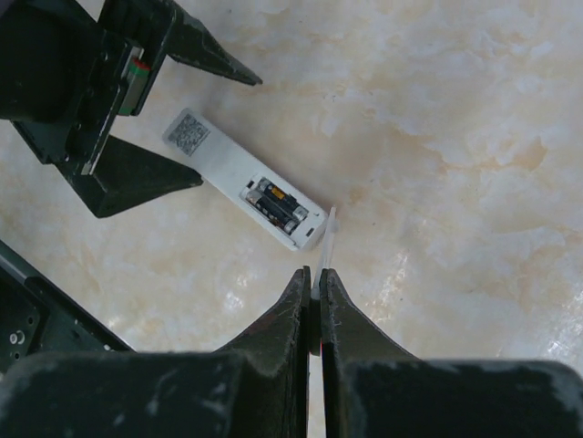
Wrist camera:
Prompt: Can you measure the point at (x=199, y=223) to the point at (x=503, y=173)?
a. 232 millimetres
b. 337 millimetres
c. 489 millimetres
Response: a

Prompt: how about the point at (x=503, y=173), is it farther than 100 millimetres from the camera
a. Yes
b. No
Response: a

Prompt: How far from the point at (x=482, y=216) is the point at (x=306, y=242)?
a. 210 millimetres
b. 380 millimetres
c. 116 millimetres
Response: c

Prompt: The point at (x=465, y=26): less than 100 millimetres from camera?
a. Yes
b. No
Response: b

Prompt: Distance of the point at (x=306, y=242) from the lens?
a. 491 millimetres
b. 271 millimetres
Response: b

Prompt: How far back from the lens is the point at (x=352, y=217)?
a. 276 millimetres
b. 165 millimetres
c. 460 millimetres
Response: a

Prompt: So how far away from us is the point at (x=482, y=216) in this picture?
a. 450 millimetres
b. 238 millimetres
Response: b

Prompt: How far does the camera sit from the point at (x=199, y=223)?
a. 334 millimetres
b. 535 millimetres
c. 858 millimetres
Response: a

